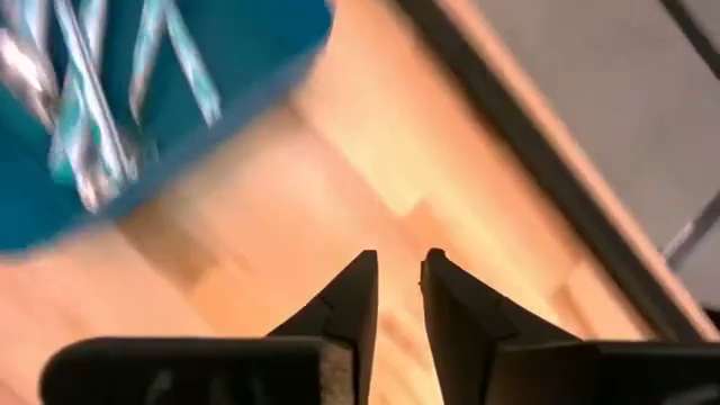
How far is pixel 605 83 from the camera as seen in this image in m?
1.11

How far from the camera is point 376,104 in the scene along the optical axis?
253 millimetres

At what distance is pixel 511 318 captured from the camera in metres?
0.07

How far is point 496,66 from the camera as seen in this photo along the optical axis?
0.25m

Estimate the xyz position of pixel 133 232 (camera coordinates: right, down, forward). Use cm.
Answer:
(-14.2, 1.7, 22.5)

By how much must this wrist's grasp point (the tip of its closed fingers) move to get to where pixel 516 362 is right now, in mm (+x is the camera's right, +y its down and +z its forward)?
(13, 6, -54)

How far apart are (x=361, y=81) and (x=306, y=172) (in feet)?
0.24

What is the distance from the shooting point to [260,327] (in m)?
0.23

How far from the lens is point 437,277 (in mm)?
91

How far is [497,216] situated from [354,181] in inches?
4.21

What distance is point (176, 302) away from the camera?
0.23 metres

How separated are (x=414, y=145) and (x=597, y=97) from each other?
3.716 feet

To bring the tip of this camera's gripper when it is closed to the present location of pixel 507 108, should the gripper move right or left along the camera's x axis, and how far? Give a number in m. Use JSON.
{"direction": "right", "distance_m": 0.091}

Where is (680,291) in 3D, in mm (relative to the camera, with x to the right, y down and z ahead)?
(240, 66, 273)

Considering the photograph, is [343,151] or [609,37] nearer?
[343,151]

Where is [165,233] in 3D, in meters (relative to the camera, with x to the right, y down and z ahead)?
(-0.123, 0.018, 0.228)

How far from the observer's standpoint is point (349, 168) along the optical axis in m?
0.25

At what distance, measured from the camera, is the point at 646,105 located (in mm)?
1137

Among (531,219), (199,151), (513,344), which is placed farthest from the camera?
(531,219)

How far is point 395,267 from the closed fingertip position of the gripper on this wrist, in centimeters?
14.4

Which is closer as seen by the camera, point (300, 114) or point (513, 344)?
point (513, 344)

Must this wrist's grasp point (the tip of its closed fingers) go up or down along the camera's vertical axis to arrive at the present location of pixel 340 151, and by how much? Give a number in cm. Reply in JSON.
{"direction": "up", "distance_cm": 5.4}

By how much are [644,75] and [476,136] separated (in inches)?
48.77

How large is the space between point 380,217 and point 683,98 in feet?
4.63

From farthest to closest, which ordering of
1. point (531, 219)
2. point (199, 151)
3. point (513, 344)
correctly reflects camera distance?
point (531, 219)
point (199, 151)
point (513, 344)

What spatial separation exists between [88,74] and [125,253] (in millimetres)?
108

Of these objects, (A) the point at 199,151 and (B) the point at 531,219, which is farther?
(B) the point at 531,219
